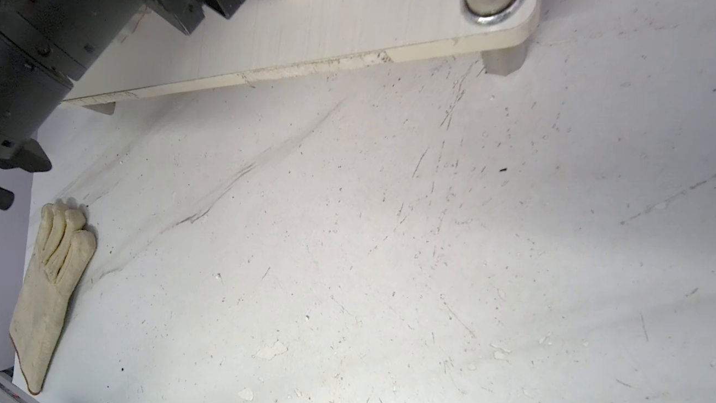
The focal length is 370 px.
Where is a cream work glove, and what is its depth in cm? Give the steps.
Location: (66, 246)
Opposite edges: (26, 382), (74, 209)
Size in the image = sqrt((74 - 26)**2 + (382 - 209)**2) = 180 px
Physical size ~ 25.0 cm
Depth = focal length * physical size / size in the image = 370 * 25.0 / 180 = 51.4 cm
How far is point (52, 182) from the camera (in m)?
0.54
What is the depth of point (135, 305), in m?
0.43
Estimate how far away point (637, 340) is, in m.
0.20
